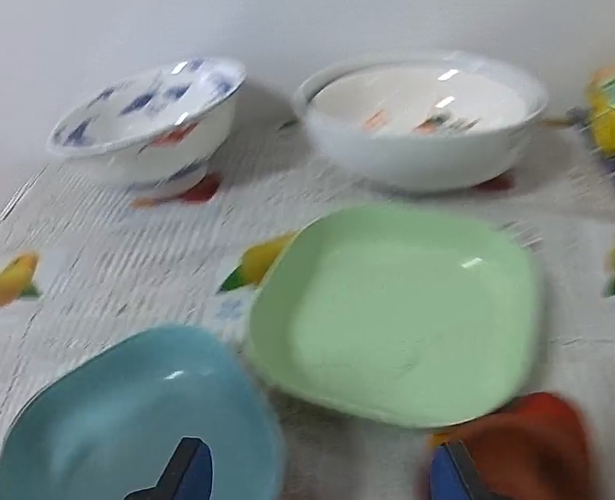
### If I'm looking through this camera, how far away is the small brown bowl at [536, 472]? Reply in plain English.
That's 16.6 centimetres.

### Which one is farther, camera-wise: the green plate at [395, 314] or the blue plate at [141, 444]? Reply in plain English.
I'd go with the green plate.

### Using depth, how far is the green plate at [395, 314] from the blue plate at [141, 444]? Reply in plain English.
My estimate is 15.5 centimetres.

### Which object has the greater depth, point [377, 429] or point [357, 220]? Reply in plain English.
Looks like point [357, 220].

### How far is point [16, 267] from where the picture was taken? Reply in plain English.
Around 36.9 centimetres.

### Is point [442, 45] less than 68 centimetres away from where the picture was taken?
yes

